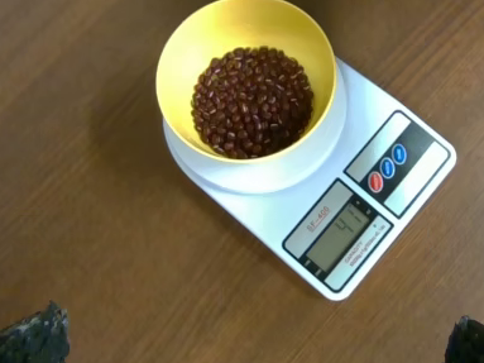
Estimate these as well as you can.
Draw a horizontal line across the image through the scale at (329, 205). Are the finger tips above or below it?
In the image, the finger tips are below the scale at (329, 205).

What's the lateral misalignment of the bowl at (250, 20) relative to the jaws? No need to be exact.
0.01m to the left to line up with the bowl.

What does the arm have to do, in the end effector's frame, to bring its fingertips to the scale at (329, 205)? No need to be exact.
Using the gripper's own axes, the move from the fingertips to the scale at (329, 205) is 0.05m to the right, 0.07m down and 0.20m forward.

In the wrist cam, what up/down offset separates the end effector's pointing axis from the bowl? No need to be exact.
Looks like 0.05m up.

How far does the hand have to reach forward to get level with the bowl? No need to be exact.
Roughly 0.25m ahead of the tips.

